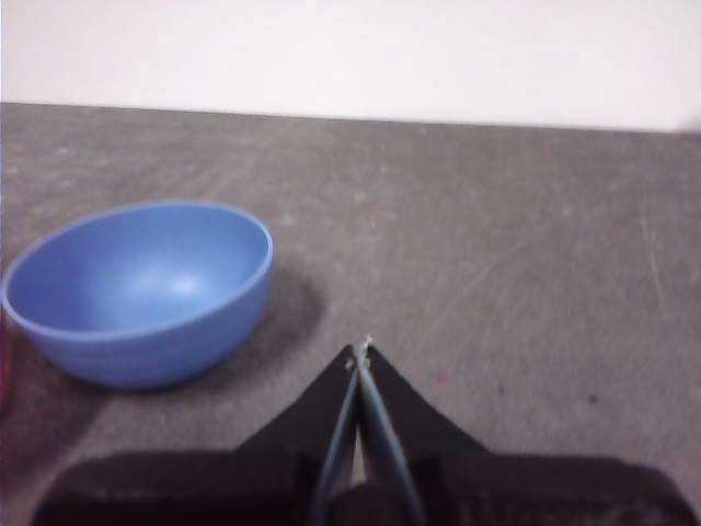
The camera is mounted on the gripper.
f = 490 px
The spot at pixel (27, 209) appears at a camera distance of 51 cm.
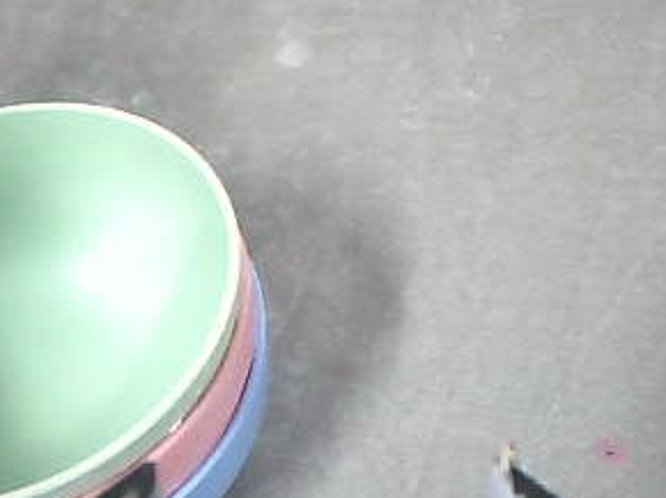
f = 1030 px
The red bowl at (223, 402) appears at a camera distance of 30 cm.
